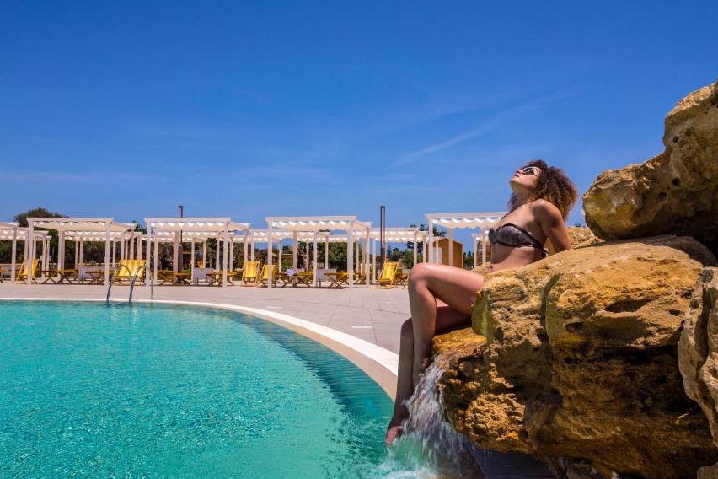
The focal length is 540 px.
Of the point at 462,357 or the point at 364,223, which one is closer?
the point at 462,357

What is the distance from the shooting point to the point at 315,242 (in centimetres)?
2369

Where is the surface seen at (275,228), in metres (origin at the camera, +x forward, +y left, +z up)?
(22.27, 3.45, 0.47)

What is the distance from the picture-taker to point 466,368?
2073 mm

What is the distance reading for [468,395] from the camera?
2045mm

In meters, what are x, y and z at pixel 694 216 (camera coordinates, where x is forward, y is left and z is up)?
(1.99, -1.21, 0.08)

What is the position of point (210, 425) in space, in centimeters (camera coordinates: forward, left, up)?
(332, 92, -115)

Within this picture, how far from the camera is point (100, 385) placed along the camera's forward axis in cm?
433

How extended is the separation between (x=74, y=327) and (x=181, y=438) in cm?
596

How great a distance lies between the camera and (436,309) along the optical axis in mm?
2655

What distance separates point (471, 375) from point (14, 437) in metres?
2.68

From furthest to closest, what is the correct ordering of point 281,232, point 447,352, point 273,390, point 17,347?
point 281,232
point 17,347
point 273,390
point 447,352

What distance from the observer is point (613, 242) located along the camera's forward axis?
6.98 feet

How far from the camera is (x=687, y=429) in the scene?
1.48 metres

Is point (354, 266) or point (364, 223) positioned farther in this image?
point (354, 266)

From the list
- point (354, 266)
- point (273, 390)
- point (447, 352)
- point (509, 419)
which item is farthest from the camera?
point (354, 266)

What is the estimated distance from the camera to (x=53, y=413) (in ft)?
11.6

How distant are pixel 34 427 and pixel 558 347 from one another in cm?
314

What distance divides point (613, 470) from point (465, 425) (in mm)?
494

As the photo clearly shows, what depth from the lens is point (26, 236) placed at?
24.0 m

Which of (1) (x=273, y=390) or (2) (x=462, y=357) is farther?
(1) (x=273, y=390)

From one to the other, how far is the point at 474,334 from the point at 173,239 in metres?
27.4

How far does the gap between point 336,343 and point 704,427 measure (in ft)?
14.1
